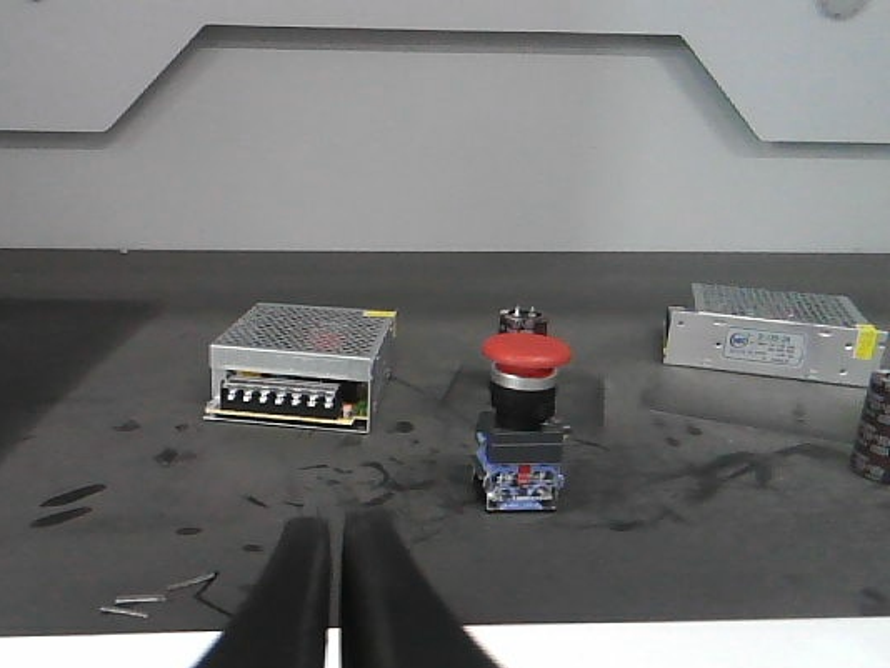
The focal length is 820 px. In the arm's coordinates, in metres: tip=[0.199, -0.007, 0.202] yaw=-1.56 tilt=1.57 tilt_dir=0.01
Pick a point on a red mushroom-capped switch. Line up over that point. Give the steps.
Red mushroom-capped switch: at (520, 353)
Spot straight below the gripper: below the picture
Gap right in the picture ≈ 0.084 m
Gap up in the picture ≈ 0.229 m
Picture right, in the arm's axes = (cos(yaw), sin(yaw)) = (cos(-1.56), sin(-1.56)) = (0.011, -1.000)
Picture up, in the arm's axes = (-sin(yaw), cos(yaw)) = (1.000, 0.011)
Move = gap right · picture right + gap up · picture up = 0.084 · (0.011, -1.000) + 0.229 · (1.000, 0.011) = (0.230, -0.081) m
New position = tip + move = (0.199, -0.007) + (0.230, -0.081) = (0.429, -0.088) m
Distance to move = √(0.230² + (-0.081)²) = 0.244 m
Already lined up (within 0.02 m)? 0.244 ≥ 0.02, so no
